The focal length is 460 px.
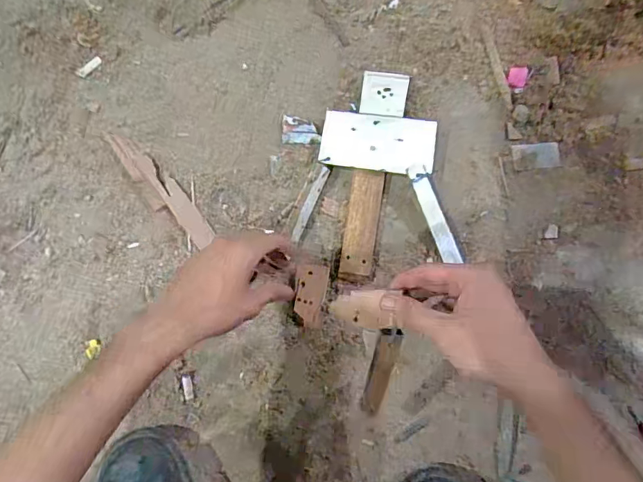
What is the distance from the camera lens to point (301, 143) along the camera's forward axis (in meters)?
0.52

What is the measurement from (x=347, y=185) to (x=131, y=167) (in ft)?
0.79

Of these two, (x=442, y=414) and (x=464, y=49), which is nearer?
(x=442, y=414)

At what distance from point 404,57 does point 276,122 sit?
6.67 inches

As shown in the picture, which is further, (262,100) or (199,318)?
(262,100)

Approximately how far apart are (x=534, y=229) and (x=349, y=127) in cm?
24.3

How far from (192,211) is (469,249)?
31.1cm

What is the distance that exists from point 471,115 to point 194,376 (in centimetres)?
43.0

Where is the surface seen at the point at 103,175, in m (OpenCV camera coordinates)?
(-0.242, -0.073, 0.506)

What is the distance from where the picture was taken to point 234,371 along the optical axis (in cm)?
49.2

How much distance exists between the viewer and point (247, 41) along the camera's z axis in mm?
524

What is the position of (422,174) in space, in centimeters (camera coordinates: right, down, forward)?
(11.1, -7.3, 50.2)

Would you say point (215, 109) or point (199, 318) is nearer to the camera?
point (199, 318)

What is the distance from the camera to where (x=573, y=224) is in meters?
0.53

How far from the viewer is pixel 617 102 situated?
52.9cm

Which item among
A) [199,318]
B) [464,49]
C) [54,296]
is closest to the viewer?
[199,318]

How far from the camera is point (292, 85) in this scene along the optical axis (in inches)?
20.51

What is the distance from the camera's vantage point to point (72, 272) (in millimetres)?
489

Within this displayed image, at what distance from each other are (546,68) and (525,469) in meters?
0.45

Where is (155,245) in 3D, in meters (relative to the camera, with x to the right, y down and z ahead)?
(-0.181, 0.005, 0.499)

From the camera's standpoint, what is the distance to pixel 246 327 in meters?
0.50

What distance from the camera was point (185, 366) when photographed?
1.606 feet

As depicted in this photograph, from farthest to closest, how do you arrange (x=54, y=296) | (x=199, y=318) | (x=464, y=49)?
(x=464, y=49) > (x=54, y=296) > (x=199, y=318)
